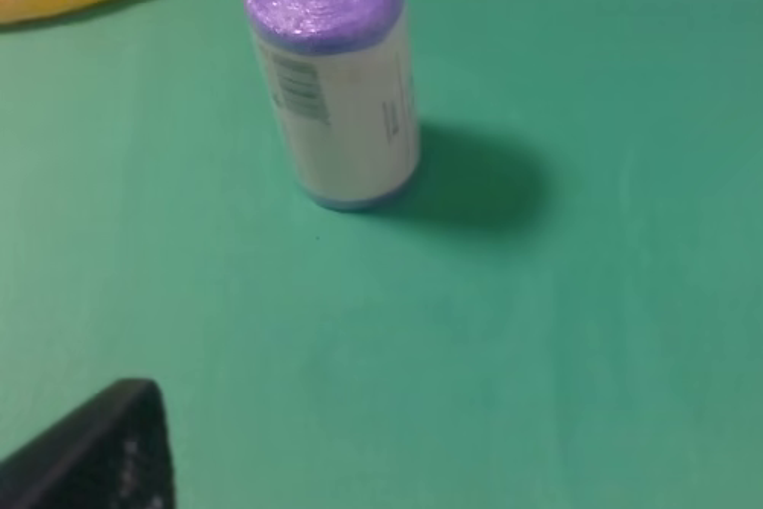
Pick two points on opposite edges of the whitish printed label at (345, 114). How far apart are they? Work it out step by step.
True size ≈ 5.9 cm
Endpoints: (280, 126), (412, 103)
Size in pixels = √((412 − 280)² + (126 − 103)²) = 134 px
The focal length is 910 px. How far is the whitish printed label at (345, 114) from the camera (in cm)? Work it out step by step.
Distance = focal length × true size ÷ size in pixels = 910 × 5.9 ÷ 134 = 40.1 cm
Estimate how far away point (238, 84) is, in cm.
50.4
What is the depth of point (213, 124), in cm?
48.4
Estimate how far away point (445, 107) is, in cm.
48.9
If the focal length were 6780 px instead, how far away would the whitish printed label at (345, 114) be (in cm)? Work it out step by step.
Distance = focal length × true size ÷ size in pixels = 6780 × 5.9 ÷ 134 = 298.5 cm
